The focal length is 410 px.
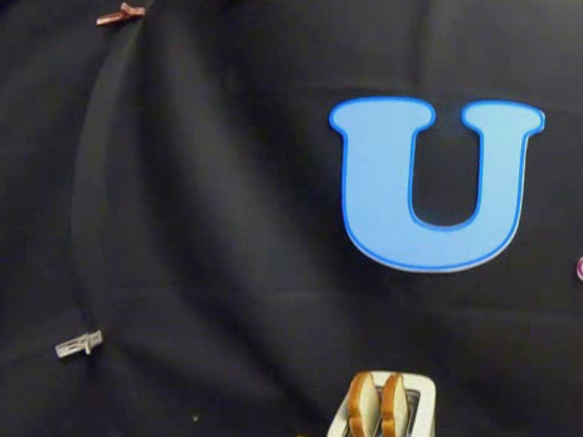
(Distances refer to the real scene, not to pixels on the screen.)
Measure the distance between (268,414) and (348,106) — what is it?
0.63m

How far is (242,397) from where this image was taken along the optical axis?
706 millimetres

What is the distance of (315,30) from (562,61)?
0.41 metres

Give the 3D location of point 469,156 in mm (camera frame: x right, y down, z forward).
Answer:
(254, -113, 559)

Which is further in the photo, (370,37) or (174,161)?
(174,161)

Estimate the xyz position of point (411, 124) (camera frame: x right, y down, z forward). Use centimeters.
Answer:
(16.8, -16.7, 58.7)

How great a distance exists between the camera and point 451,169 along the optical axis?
56.8cm

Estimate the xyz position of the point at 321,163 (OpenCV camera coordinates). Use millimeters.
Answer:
(43, -97, 633)

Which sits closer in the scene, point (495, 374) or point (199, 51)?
point (495, 374)

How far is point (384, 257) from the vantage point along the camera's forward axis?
60.3cm

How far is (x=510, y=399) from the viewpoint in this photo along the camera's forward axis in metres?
0.54

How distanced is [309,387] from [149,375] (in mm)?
339

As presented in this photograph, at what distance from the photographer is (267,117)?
66.1 cm

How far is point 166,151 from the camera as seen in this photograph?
2.342ft

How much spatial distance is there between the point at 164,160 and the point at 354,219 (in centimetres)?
37.6

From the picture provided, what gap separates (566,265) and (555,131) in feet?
0.81

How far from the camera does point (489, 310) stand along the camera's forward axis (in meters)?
0.55

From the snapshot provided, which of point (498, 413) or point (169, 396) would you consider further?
point (169, 396)

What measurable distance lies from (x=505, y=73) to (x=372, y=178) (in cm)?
28.2

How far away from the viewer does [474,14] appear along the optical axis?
1.805ft

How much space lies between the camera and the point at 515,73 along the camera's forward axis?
532 mm
